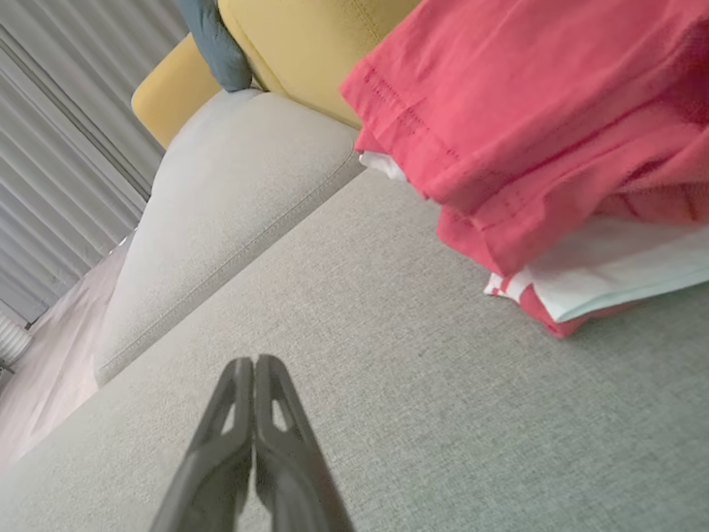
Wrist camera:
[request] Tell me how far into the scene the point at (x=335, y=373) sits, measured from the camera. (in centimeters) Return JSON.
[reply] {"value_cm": 24.6}
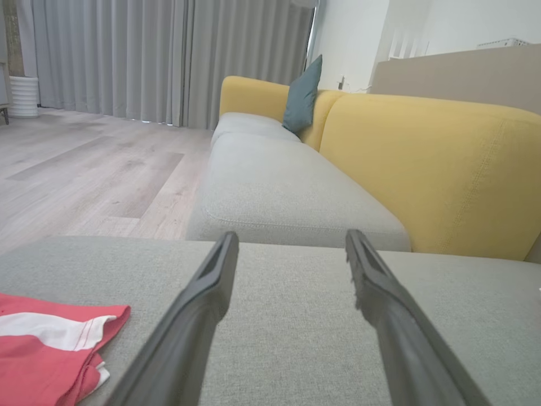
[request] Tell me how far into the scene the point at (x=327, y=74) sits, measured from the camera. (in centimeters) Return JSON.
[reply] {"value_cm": 267.2}
